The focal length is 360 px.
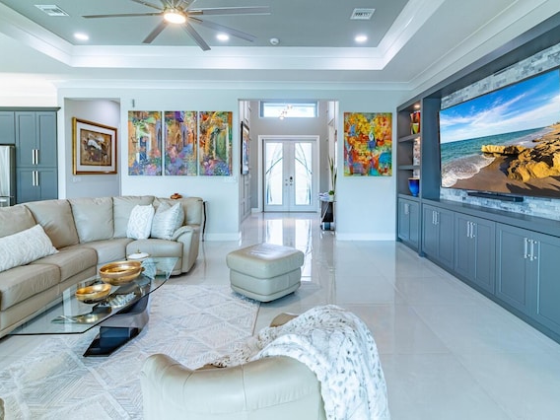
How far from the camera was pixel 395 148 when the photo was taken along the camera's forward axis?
695cm

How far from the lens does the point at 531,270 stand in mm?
3081

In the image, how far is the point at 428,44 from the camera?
4.75 metres

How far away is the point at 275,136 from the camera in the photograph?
11.5 meters

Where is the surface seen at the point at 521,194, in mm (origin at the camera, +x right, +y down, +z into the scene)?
(2355, -149, 3656)

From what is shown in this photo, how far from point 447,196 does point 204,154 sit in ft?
13.9

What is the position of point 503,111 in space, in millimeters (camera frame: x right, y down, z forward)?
(2304, -1014, 3854)

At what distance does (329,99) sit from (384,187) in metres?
1.98

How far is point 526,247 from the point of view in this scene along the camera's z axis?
3149 mm

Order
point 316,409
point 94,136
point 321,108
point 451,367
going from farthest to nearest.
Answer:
point 321,108
point 94,136
point 451,367
point 316,409

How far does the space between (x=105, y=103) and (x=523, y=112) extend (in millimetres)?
8062

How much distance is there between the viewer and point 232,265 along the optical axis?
12.3 ft

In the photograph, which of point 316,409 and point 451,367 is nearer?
point 316,409

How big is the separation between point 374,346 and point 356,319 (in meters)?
0.11

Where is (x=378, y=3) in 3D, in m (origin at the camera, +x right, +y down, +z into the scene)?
(1.12, -2.37, 4.22)

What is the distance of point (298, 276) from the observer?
151 inches

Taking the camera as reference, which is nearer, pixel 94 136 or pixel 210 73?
pixel 210 73

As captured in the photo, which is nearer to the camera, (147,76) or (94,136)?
(147,76)

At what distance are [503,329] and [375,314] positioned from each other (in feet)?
3.34

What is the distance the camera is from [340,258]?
552 centimetres

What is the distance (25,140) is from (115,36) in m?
3.01

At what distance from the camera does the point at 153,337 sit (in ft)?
9.24

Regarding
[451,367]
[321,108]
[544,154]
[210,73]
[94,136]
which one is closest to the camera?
[451,367]
